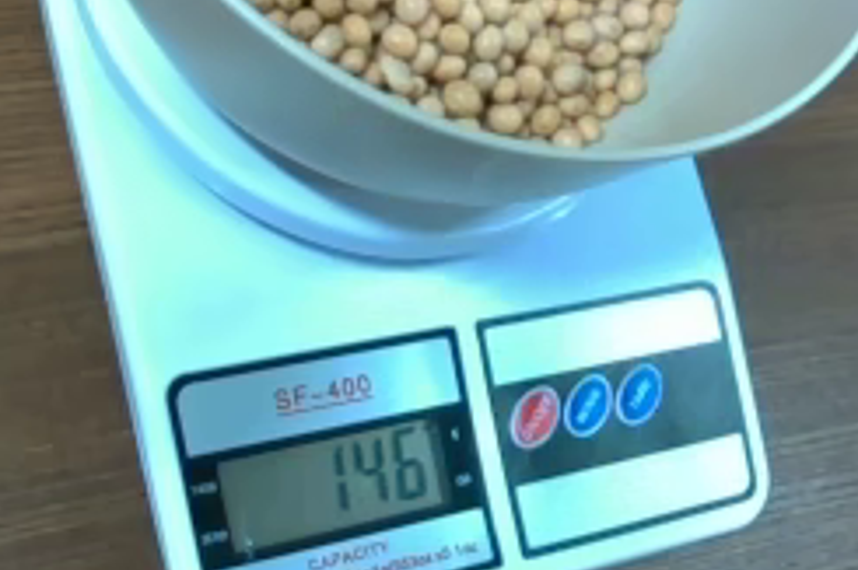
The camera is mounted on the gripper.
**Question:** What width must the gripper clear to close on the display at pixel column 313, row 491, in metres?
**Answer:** ~0.02 m

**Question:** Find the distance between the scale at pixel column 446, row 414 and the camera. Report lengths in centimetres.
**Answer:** ~26 cm

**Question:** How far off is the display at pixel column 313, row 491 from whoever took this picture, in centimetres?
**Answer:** ~25 cm

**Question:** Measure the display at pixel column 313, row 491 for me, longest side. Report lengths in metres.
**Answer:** ~0.05 m

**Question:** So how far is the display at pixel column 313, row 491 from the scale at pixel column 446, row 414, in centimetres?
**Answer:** ~4 cm

